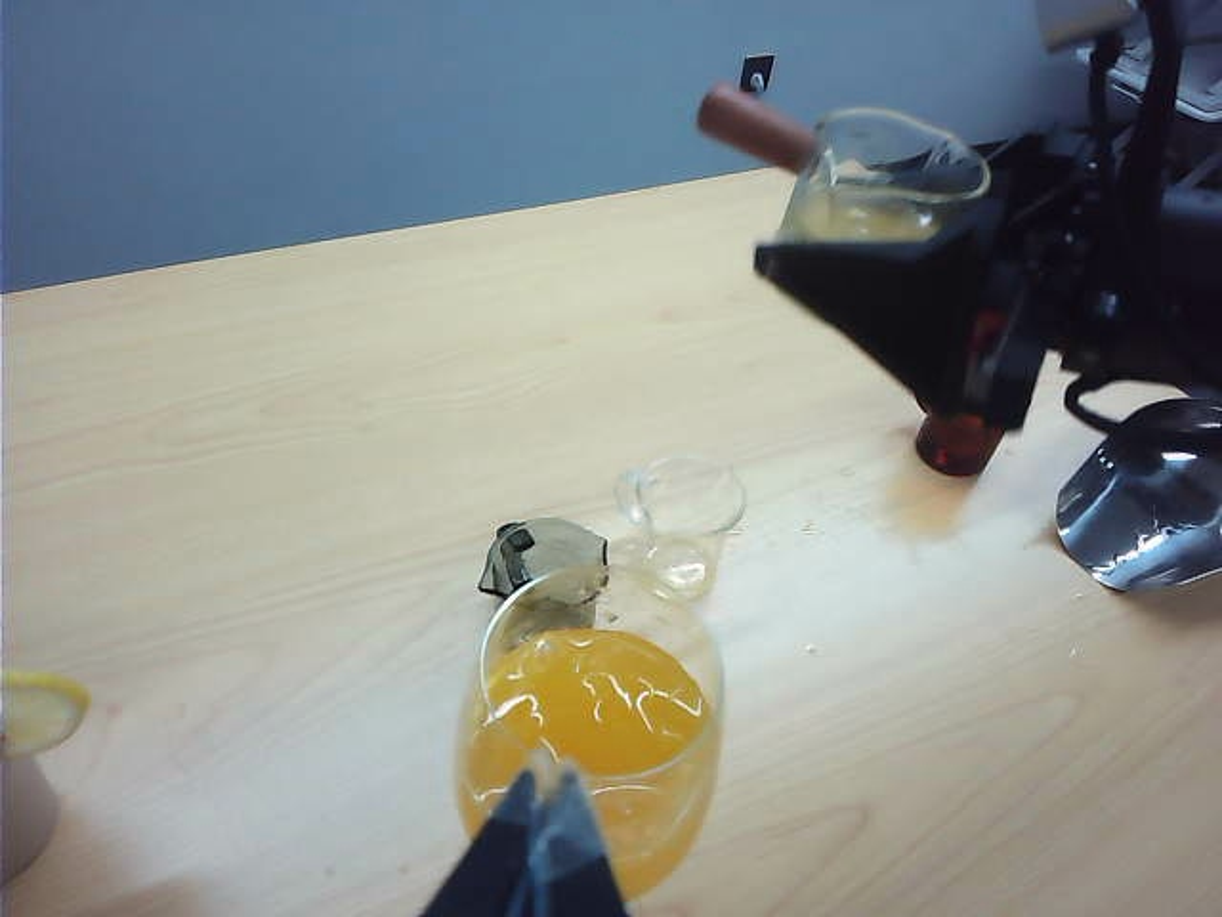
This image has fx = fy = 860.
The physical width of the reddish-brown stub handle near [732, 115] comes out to 1.8 cm.
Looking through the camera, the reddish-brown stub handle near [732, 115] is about 31.7 cm away.
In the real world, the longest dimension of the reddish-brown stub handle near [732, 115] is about 4.7 cm.
